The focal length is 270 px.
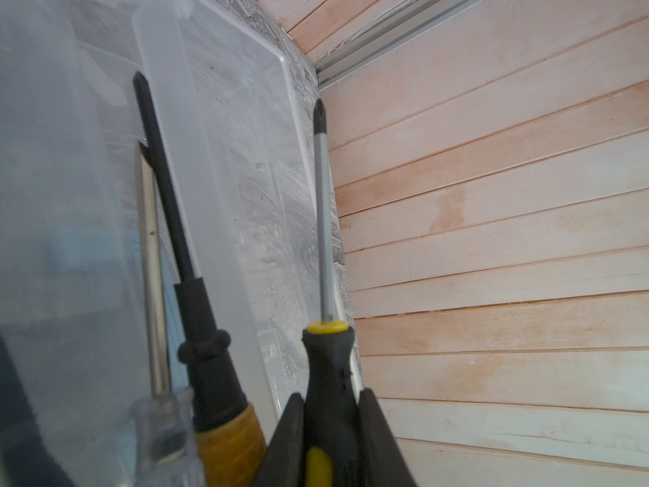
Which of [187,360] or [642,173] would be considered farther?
[642,173]

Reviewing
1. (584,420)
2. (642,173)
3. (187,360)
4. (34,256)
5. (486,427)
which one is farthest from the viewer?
(486,427)

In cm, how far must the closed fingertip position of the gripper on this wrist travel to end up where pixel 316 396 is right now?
1.3

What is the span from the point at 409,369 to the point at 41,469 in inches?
18.06

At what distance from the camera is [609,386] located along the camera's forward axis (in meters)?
0.35

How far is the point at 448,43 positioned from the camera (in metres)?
0.45

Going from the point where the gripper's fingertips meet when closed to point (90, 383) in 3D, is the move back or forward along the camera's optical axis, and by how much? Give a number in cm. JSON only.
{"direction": "forward", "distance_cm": 5.9}

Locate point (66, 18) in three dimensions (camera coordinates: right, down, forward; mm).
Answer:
(-161, -132, 178)

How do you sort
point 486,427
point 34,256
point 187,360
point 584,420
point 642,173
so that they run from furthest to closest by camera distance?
point 486,427 → point 584,420 → point 642,173 → point 34,256 → point 187,360

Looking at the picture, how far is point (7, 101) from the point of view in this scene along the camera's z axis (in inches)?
5.79

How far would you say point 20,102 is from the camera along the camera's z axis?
15.1 cm

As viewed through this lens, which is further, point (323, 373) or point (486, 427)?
point (486, 427)

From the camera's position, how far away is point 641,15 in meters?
0.34

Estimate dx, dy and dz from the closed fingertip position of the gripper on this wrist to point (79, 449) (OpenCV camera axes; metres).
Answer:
(-0.129, 0.047, 0.050)

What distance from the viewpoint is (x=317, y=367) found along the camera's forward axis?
8.6 cm

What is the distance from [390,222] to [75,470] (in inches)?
17.90

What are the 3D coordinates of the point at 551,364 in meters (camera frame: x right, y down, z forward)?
(0.327, 0.163, 0.379)

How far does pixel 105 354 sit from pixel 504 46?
57.8cm

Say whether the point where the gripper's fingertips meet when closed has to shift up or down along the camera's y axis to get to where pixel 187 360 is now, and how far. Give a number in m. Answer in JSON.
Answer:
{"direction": "up", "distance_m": 0.021}

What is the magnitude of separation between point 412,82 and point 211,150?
38.1 cm

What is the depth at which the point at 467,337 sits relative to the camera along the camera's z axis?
43.1 cm

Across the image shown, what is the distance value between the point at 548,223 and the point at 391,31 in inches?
14.90

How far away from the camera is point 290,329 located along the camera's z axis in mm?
303

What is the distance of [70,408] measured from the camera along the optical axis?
14.3 cm

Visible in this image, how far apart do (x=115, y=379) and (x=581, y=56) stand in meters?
0.60

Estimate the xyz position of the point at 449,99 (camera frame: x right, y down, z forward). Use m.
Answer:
(0.204, -0.220, 0.447)
